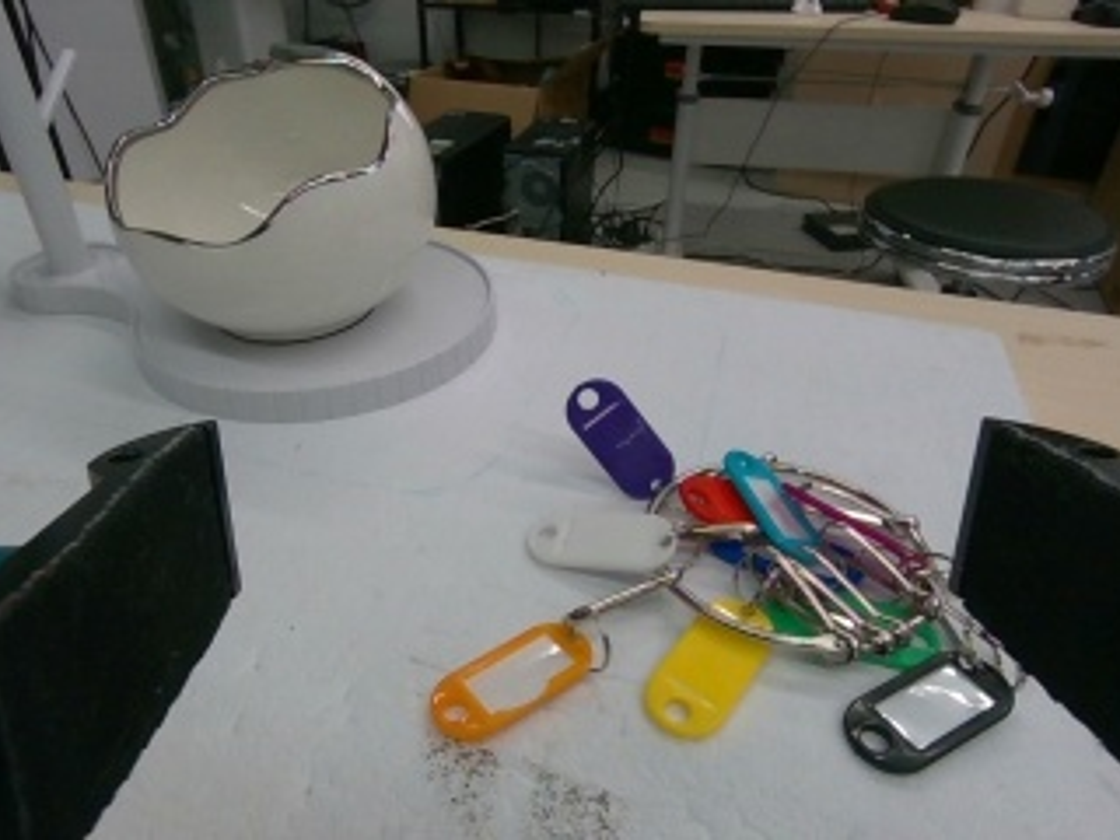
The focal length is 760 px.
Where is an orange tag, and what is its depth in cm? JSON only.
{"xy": [509, 684], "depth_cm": 20.2}
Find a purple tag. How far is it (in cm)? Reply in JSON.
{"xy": [607, 421], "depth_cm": 25.7}
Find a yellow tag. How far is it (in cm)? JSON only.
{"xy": [705, 673], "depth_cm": 20.4}
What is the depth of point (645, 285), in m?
0.41
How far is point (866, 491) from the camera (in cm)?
26.0
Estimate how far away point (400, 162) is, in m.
0.29
